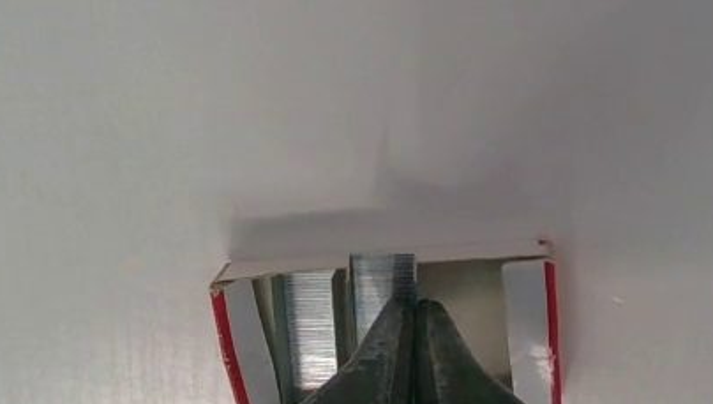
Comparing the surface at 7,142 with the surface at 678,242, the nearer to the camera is the surface at 678,242.
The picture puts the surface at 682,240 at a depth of 14.1cm.
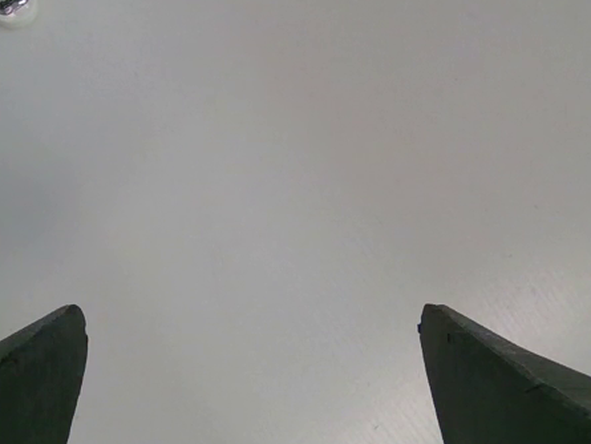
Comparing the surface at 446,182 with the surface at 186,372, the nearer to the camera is the surface at 186,372.
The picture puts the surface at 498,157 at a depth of 37.2cm.
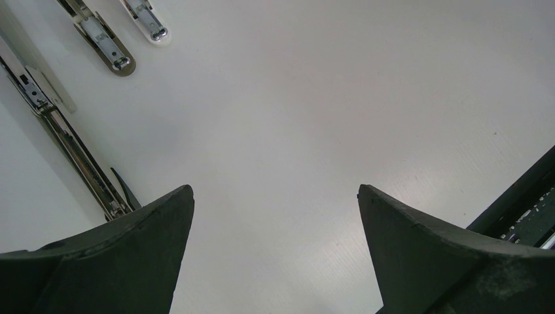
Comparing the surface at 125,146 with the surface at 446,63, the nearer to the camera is the surface at 125,146.
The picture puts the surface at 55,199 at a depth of 28.9cm.
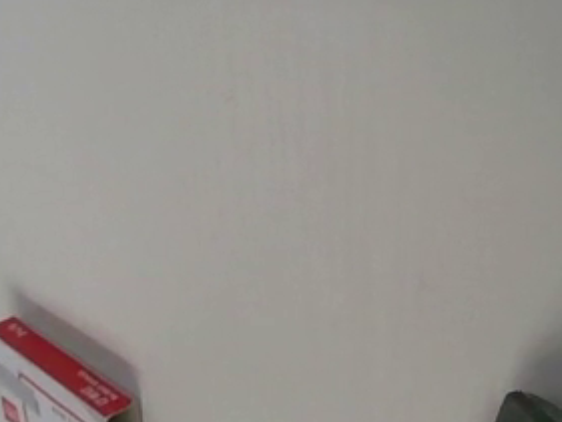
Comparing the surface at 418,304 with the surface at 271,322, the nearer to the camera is the surface at 418,304.
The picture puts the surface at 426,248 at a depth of 15.5cm.
